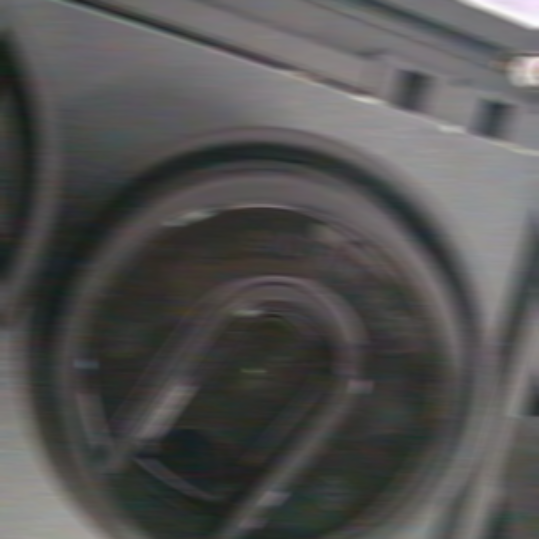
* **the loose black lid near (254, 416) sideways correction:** Right by 0.5 centimetres
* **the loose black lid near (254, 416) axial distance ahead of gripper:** 1.0 centimetres
